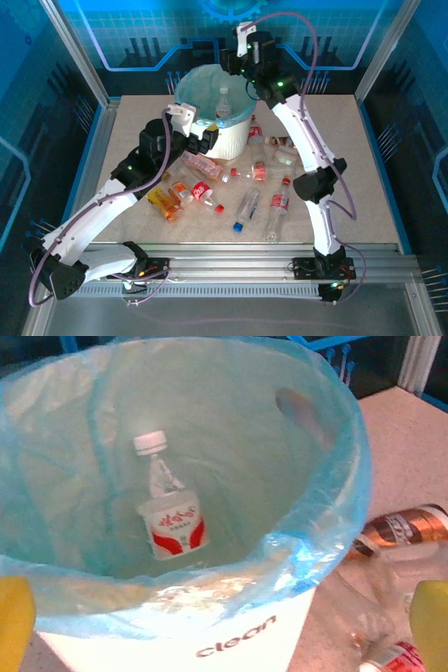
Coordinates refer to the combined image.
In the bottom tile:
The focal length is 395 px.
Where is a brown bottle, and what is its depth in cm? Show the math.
Position in the image: (401, 525)
Edge pixels: (393, 512), (400, 545)
Apparent size = sqrt((400 - 393)^2 + (545 - 512)^2) = 34 px
Real size: about 4.2 cm
Distance from the camera = focal length * real size / apparent size = 395 * 4.2 / 34 = 48.8 cm
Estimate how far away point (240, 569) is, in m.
0.159
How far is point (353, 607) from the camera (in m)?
0.432
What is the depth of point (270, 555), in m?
0.163
